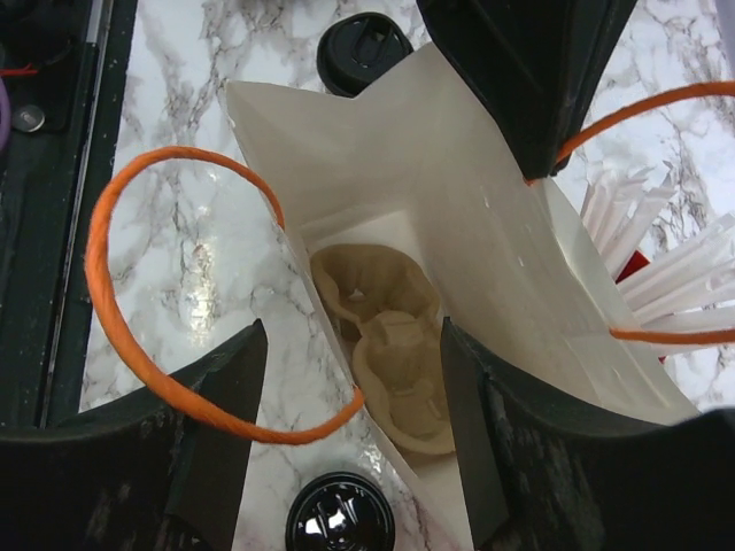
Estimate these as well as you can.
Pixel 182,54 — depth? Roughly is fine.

0.49 m

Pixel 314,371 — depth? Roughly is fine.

0.43 m

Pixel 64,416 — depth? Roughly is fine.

0.40 m

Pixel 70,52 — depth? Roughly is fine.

0.47 m

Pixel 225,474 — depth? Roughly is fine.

0.11 m

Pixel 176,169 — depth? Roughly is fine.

0.46 m

